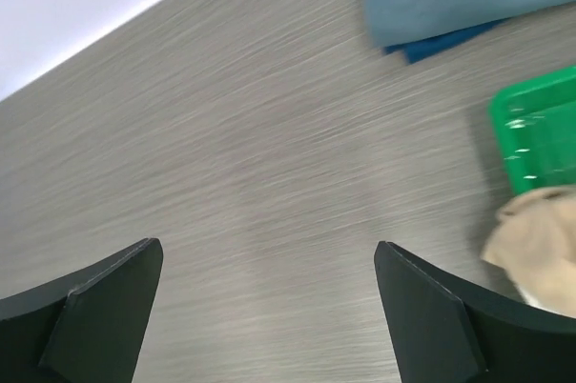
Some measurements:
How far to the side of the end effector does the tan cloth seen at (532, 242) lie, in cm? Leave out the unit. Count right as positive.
+19.6
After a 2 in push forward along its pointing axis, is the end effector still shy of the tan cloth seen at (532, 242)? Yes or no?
Yes.
